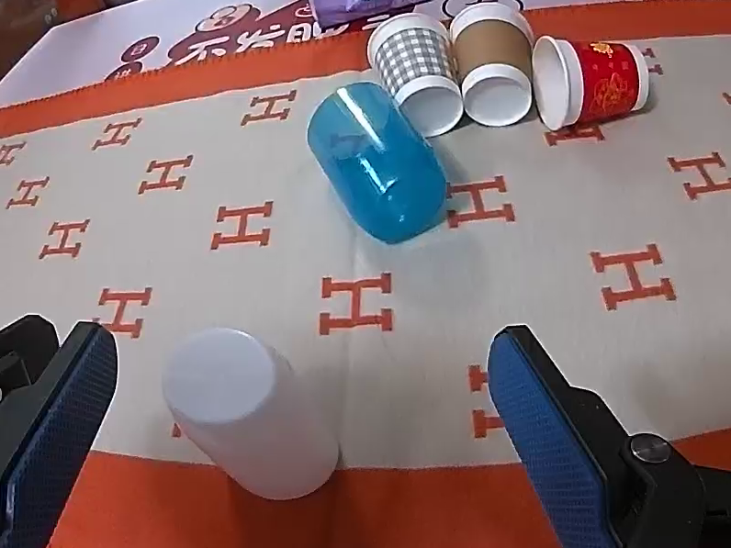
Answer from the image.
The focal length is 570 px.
To get the blue translucent cup at column 381, row 166 sharp after focusing on the white cup at column 233, row 394, would the focus have to move closer in?
No.

If I poke the left side of the blue translucent cup at column 381, row 166, as seen in the image, does it move closer to the white cup at column 233, row 394?
No.

Rebuilding this photo as paper cutout layers, should the blue translucent cup at column 381, row 166 be placed behind the white cup at column 233, row 394?
Yes.

In top-left-origin pixel coordinates, would checking whether the y of the blue translucent cup at column 381, row 166 is below the y of the white cup at column 233, row 394 numerically return true?
Yes.

Someone faces the lens and wants the blue translucent cup at column 381, row 166. Starting from the white cup at column 233, row 394, which way should they reach, their left or right?
Left.

